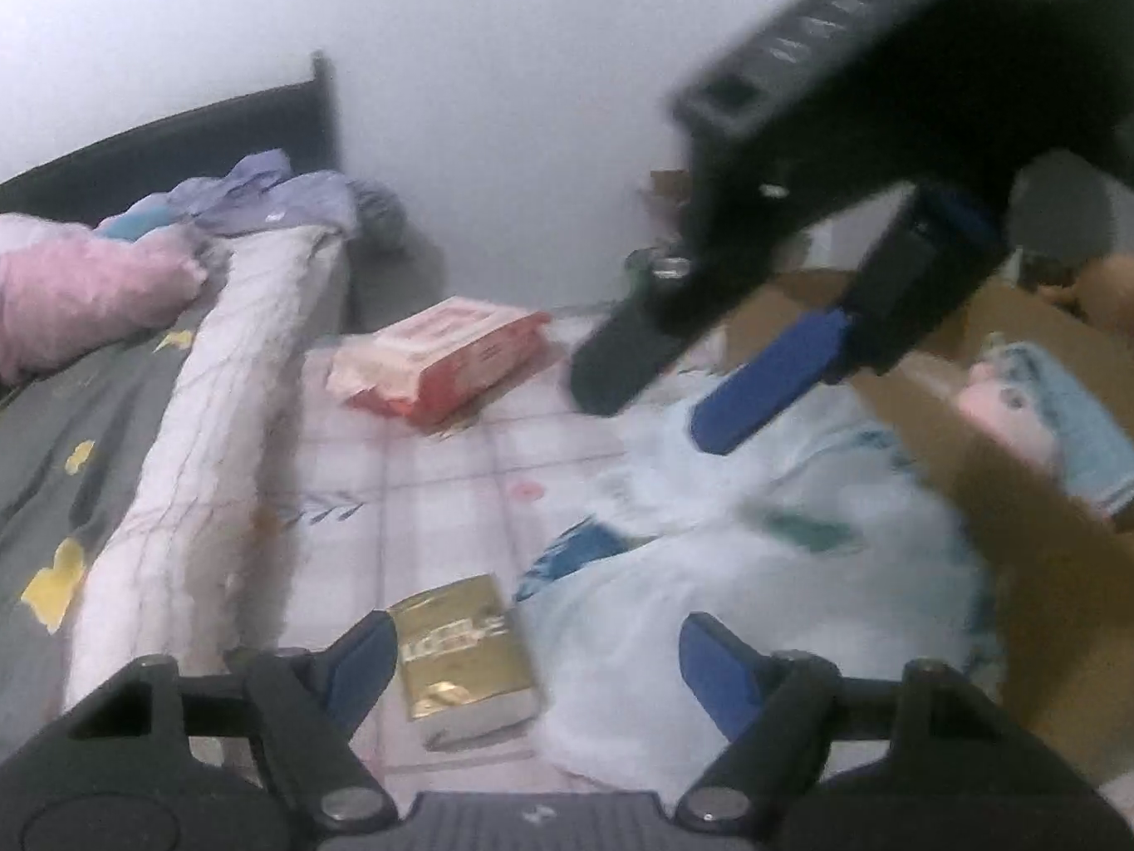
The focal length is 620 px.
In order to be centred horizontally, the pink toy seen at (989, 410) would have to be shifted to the left.
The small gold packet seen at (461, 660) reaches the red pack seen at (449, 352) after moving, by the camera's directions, 1.5 inches to the left, 7.1 inches up and 9.2 inches forward.
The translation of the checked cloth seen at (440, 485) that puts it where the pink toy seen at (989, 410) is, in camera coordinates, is 14.4 inches to the right, 2.0 inches up and 3.8 inches back.
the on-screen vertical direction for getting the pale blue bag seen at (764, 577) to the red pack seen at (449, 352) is up
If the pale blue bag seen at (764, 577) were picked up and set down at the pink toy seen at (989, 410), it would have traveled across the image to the right.
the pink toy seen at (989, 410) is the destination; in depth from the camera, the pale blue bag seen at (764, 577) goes farther
